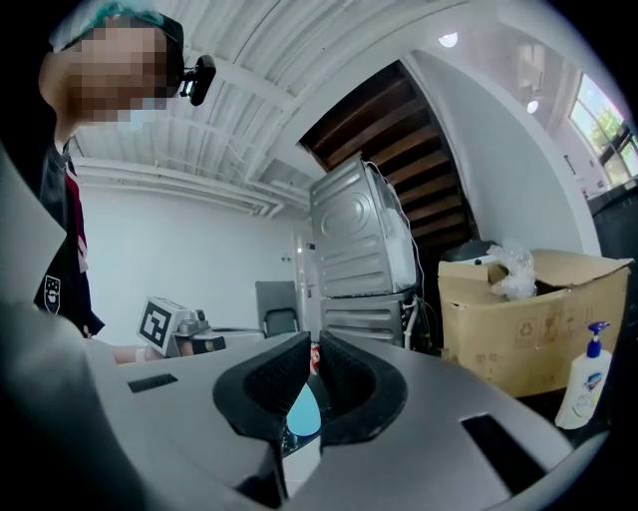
what's the real distance pixel (246, 211) to pixel (201, 306)
Report lengths in feet. Answer: 5.0 feet
Depth difference? pixel (451, 220) vs. pixel (427, 333). Report lengths in feet. Answer: 2.7 feet
What's the distance between pixel (451, 220) and pixel (427, 333)? Report lengths in feet. Answer: 5.3 feet
depth from camera for pixel (246, 211)
Report lengths in feet. Answer: 7.3 feet
Compute the depth of pixel (307, 291) in camera coordinates. Report lengths in feet. Answer: 8.7 feet
In terms of distance from the camera, by what margin does pixel (241, 231) exceed pixel (201, 306)? Report lengths in feet. Answer: 2.1 feet
Depth to pixel (368, 249), please. Report lengths in feet. Answer: 2.5 feet
What distance is there between pixel (307, 291) and pixel (368, 249)? Report lengths in feet. Answer: 6.8 feet
